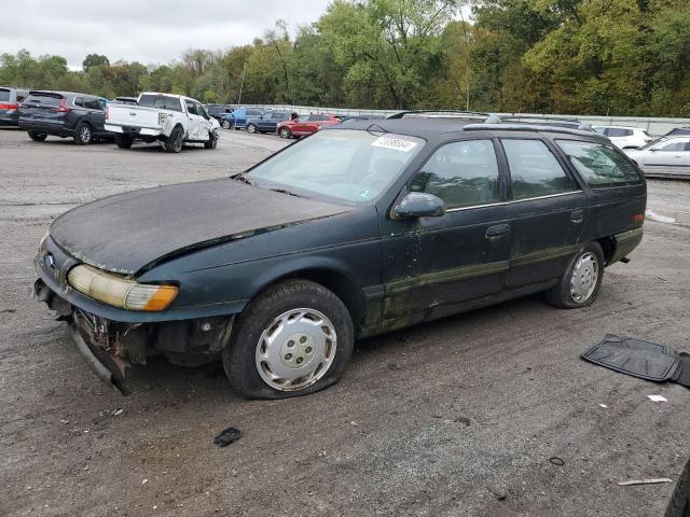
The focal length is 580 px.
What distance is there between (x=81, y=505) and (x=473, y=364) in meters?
2.54

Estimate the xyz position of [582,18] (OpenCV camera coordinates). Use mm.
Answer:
(17593, -17752, 43156)

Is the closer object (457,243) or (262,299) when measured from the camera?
(262,299)

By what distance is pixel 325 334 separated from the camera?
344cm

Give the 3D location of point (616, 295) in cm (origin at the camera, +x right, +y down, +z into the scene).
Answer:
(272, 37, 584)

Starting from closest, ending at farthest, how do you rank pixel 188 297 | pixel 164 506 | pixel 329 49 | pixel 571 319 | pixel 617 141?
pixel 164 506 → pixel 188 297 → pixel 571 319 → pixel 617 141 → pixel 329 49

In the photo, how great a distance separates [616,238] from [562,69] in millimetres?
42821

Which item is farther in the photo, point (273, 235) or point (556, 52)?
point (556, 52)

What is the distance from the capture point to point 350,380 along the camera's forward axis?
144 inches

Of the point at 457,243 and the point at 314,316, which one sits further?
the point at 457,243

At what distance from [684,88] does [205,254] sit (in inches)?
1706

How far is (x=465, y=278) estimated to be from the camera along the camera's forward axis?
415 centimetres

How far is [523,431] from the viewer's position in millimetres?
3205

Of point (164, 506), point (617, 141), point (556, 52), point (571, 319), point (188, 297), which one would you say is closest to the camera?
point (164, 506)

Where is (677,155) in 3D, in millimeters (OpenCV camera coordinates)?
(10480, -3244, 18375)

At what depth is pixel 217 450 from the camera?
2854mm

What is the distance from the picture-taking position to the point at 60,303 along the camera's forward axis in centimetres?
340

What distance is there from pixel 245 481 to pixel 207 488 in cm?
17

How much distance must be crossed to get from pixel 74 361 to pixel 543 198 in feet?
11.9

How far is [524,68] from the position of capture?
48.8 metres

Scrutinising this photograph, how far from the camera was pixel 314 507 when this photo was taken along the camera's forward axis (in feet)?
8.20

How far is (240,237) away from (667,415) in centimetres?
273

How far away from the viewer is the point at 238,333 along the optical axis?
314cm
